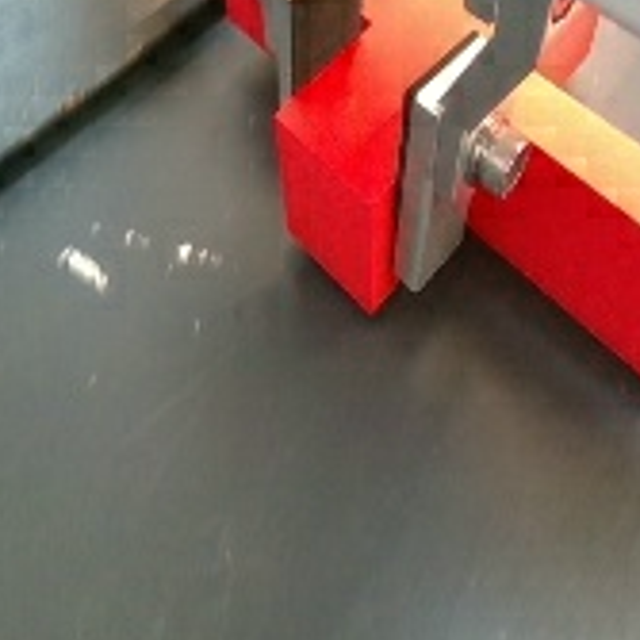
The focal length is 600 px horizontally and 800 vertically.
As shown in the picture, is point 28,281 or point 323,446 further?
point 28,281

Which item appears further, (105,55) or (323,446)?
(105,55)

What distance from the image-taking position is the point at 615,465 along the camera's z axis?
0.128m

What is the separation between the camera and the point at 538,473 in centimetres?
12.8

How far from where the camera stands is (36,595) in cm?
12.3

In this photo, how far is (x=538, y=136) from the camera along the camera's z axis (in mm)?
136

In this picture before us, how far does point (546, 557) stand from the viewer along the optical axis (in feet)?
0.393

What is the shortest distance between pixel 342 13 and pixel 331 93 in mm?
17

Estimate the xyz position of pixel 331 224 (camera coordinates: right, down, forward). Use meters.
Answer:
(0.003, -0.017, 0.145)

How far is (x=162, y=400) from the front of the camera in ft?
0.470

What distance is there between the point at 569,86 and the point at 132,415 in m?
0.150

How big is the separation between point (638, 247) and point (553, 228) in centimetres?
2.0

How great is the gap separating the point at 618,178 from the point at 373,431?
0.068m

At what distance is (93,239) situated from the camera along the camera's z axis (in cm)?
17.0

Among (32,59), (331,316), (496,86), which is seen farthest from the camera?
(32,59)

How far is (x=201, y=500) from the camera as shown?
13.0 cm

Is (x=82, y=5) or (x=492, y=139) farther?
(x=82, y=5)

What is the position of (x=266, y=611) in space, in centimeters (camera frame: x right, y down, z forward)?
(-1.0, 4.3, 11.9)

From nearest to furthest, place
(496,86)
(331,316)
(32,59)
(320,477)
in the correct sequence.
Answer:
(496,86) < (320,477) < (331,316) < (32,59)

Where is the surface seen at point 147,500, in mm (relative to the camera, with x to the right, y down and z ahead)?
(-37, 29, 131)

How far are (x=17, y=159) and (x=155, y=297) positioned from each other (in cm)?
6.5

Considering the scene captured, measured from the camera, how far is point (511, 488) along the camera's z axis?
12.7cm

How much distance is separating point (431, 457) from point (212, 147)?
0.100 metres
